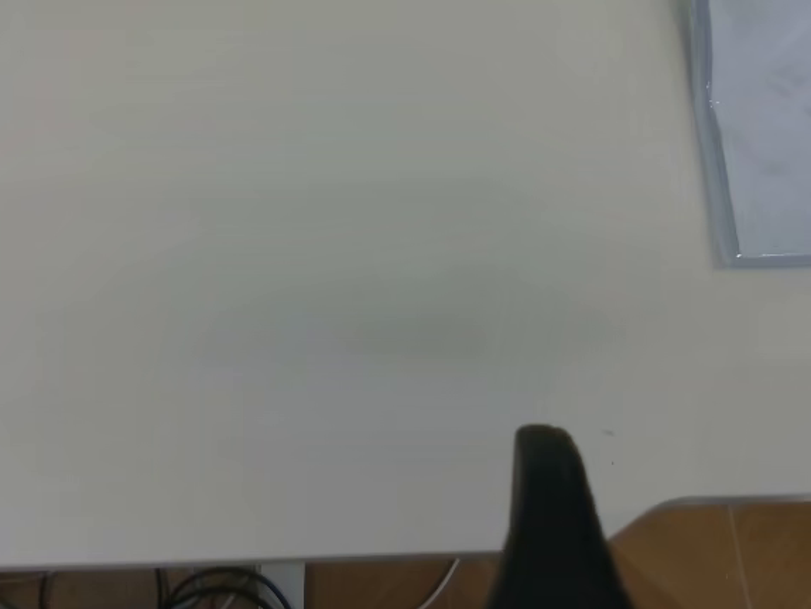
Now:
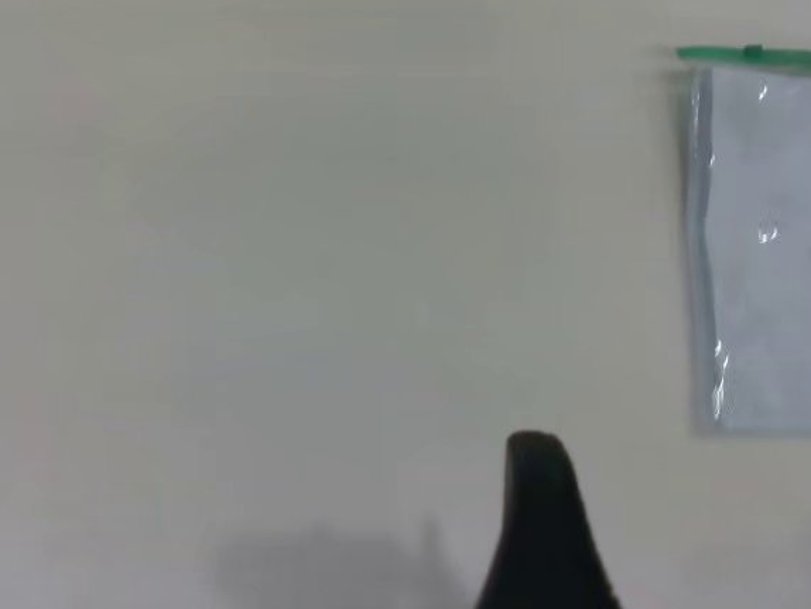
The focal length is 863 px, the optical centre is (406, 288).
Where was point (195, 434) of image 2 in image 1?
[232, 285]
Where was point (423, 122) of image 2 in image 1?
[440, 20]
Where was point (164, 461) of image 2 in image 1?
[203, 308]
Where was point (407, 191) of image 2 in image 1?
[427, 76]
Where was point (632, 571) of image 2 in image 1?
[659, 395]
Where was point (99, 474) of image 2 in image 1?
[141, 320]
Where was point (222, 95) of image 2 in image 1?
[255, 5]
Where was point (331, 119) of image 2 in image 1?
[355, 20]
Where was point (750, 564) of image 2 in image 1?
[778, 386]
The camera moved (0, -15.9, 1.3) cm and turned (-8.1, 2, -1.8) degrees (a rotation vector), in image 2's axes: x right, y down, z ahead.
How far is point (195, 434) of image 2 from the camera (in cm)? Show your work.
Same point in image 1: (232, 285)
Lens distortion: small
With the camera's turn undone = (232, 285) rotated by (8.1, -2, 1.8) degrees = (200, 156)
Disparity in y = 156 - 434 = -278 px
Pixels from centre = 156 - 288 = -132 px
Depth = (focal length · move down - pixels from centre · move ahead) / disparity = (863 · (-15.9) - (-132) · 1.3) / (-278) = (-13721.7 - (-171.6)) / (-278) = -13550.1 / (-278) = 48.7 cm
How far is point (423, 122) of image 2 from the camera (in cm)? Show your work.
Same point in image 1: (440, 20)
Lens distortion: small
With the camera's turn undone = (440, 20) rotated by (8.1, -2, 1.8) degrees = (422, -120)
Disparity in y = -120 - 122 = -242 px
Pixels from centre = -120 - 288 = -408 px
Depth = (focal length · move down - pixels from centre · move ahead) / disparity = (863 · (-15.9) - (-408) · 1.3) / (-242) = (-13721.7 - (-530.4)) / (-242) = -13191.3 / (-242) = 54.5 cm
